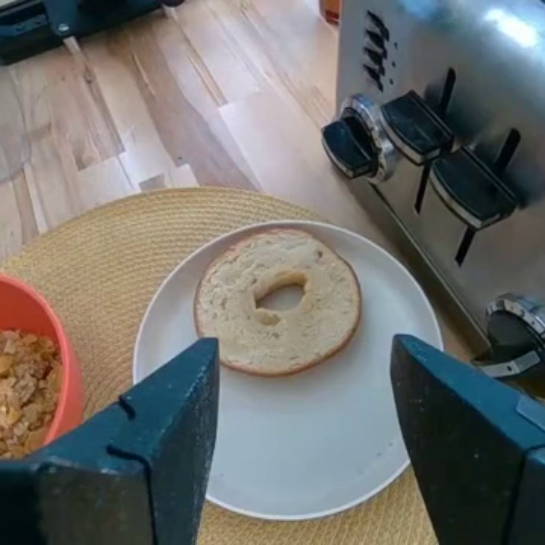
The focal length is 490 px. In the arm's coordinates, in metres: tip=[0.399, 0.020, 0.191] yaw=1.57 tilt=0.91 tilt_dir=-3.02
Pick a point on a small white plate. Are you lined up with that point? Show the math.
Small white plate: pixel (309, 451)
Going straight down, the gripper lands at: (333, 483)
Offset right in the picture: about -0.013 m
Offset up in the picture: about 0.018 m
Picture right, in the arm's axes = (cos(yaw), sin(yaw)) = (cos(1.57), sin(1.57)) = (0.001, 1.000)
Picture up, in the arm's axes = (-sin(yaw), cos(yaw)) = (-1.000, 0.001)
Move = offset right * picture right + offset up * picture up = -0.013 * (0.001, 1.000) + 0.018 * (-1.000, 0.001) = (-0.018, -0.013) m
New position = tip + move = (0.399, 0.020) + (-0.018, -0.013) = (0.381, 0.007) m
Length of the move = sqrt((-0.018)^2 + (-0.013)^2) = 0.022 m
Lined up (within 0.02 m)? 0.022 >= 0.02, so no
